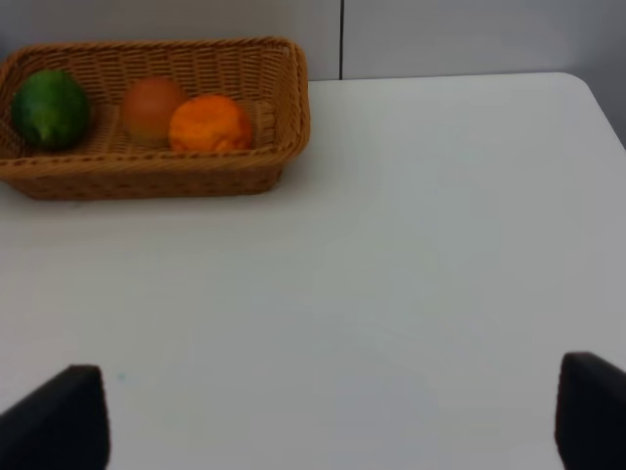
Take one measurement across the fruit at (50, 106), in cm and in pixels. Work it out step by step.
Real size ≈ 7.4 cm
Opposite edges: (50, 70), (50, 149)
Size in the image = 149 - 70 = 79 px
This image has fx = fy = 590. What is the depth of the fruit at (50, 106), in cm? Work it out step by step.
Depth = focal length · real size / size in the image = 590 · 7.4 / 79 = 55.3 cm
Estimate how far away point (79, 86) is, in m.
0.571
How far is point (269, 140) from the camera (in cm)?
58.9
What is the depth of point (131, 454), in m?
0.383
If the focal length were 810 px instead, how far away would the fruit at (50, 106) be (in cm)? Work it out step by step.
Depth = focal length · real size / size in the image = 810 · 7.4 / 79 = 75.9 cm
